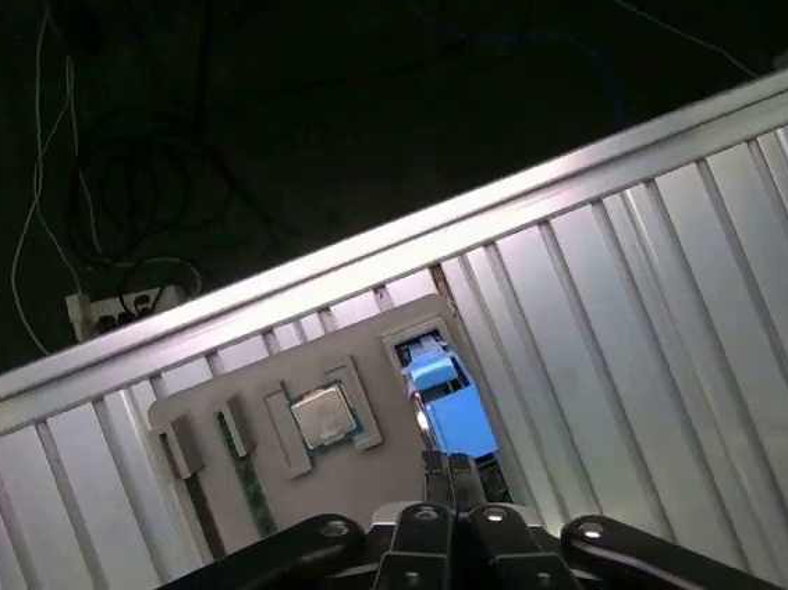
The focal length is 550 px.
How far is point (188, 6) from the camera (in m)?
1.21
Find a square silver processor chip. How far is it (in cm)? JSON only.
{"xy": [325, 419], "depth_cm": 34.3}
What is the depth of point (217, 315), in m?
0.37
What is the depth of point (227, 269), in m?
1.19
